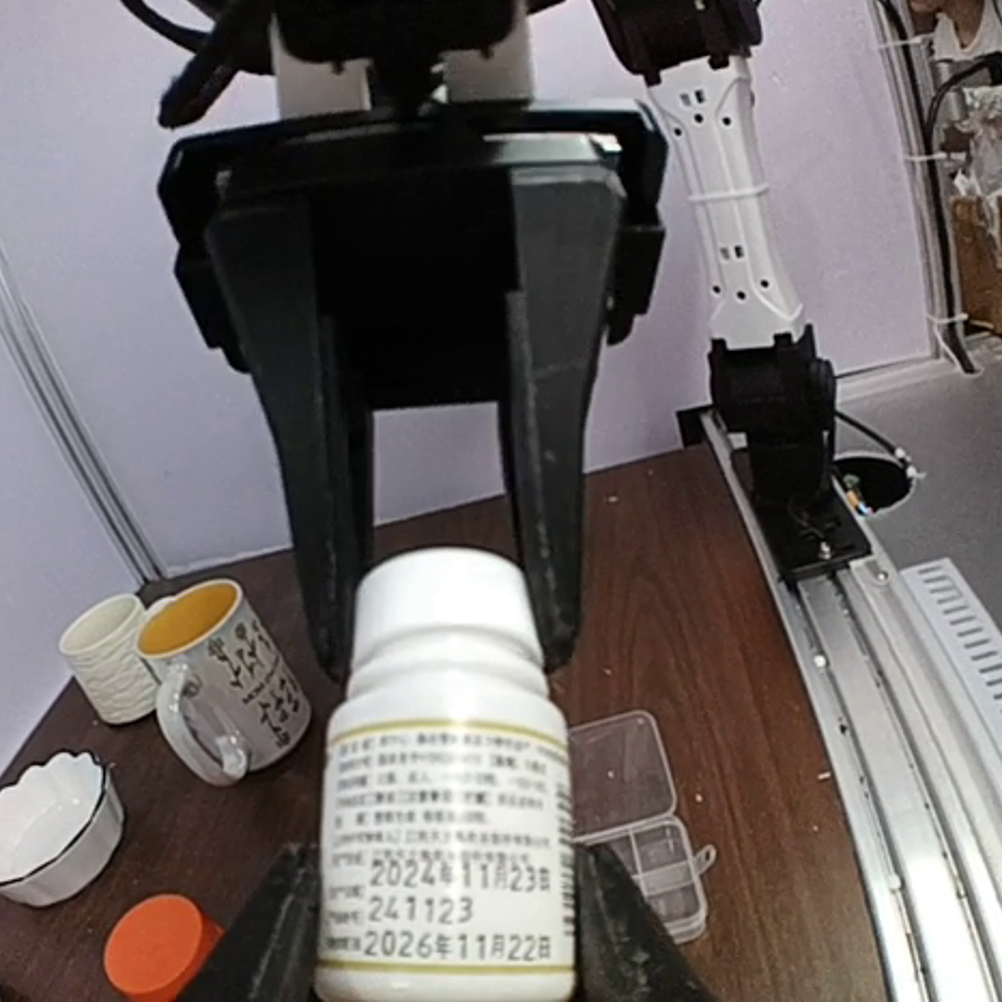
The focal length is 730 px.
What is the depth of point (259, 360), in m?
0.110
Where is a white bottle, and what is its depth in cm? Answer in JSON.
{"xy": [448, 861], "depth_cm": 7.2}
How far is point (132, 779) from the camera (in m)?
0.532
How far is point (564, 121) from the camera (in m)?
0.126
